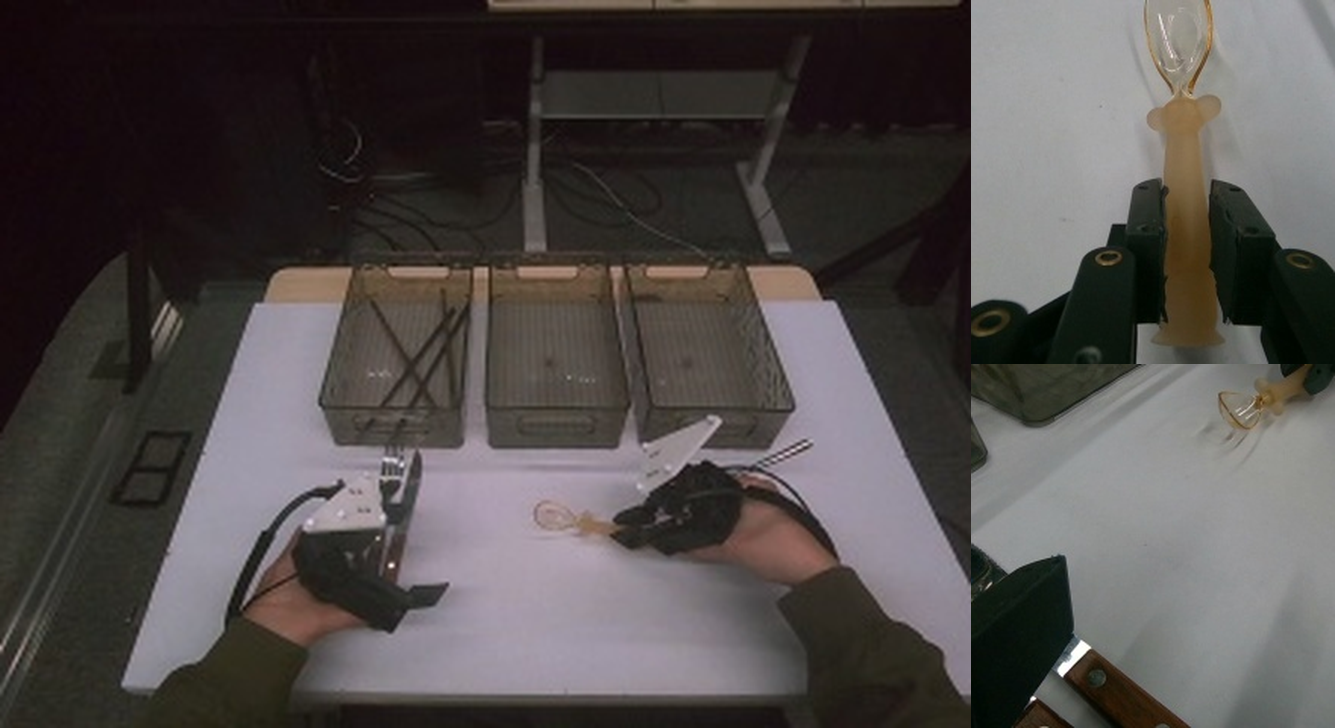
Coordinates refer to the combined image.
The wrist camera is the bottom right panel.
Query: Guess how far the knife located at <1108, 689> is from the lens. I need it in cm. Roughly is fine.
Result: 11
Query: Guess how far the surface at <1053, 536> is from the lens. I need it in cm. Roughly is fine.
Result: 16
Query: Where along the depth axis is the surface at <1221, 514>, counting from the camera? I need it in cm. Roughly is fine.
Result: 17
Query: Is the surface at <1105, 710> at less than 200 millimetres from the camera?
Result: yes
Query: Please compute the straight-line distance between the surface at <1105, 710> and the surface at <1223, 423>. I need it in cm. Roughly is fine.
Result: 18
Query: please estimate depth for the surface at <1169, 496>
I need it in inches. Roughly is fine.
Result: 7
